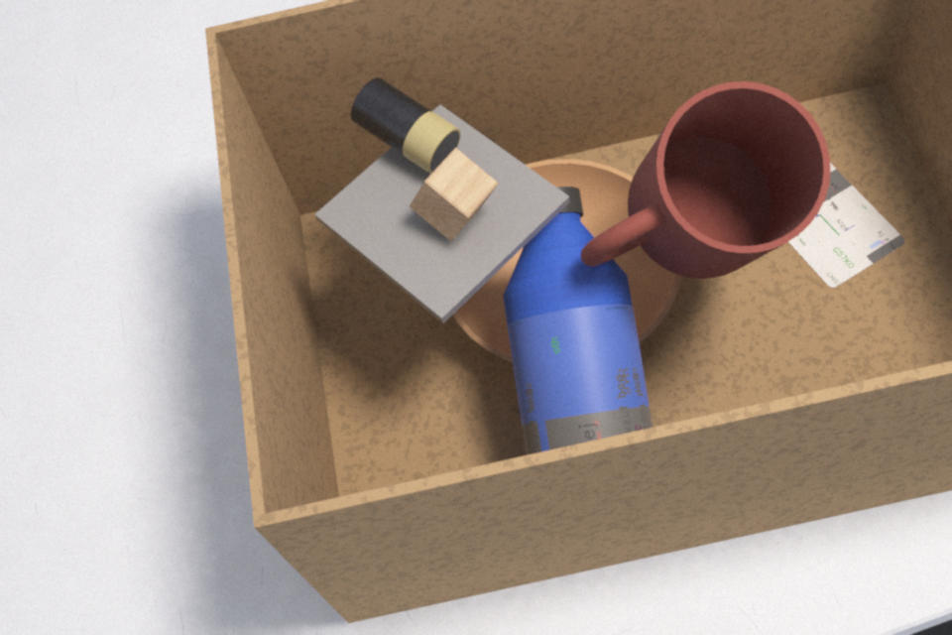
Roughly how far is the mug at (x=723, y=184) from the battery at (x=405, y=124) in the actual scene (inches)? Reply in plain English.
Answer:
The Euclidean distance from the mug at (x=723, y=184) to the battery at (x=405, y=124) measures 6.5 inches.
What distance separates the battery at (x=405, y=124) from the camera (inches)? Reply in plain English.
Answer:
The camera is separated from the battery at (x=405, y=124) by 21.5 inches.
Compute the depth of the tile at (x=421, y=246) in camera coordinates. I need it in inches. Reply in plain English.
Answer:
From the lens, the tile at (x=421, y=246) is about 21.4 inches away.
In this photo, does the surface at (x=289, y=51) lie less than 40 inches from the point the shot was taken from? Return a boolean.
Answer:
True
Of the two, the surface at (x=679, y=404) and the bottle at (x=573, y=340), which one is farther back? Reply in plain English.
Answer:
Of the surface at (x=679, y=404) and the bottle at (x=573, y=340), the camera is farther from the surface at (x=679, y=404).
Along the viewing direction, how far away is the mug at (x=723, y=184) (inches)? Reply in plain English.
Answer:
The camera depth at the mug at (x=723, y=184) is 22.5 inches.
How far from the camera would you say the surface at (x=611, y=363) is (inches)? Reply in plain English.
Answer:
The surface at (x=611, y=363) appears at a camera distance of 21.1 inches.
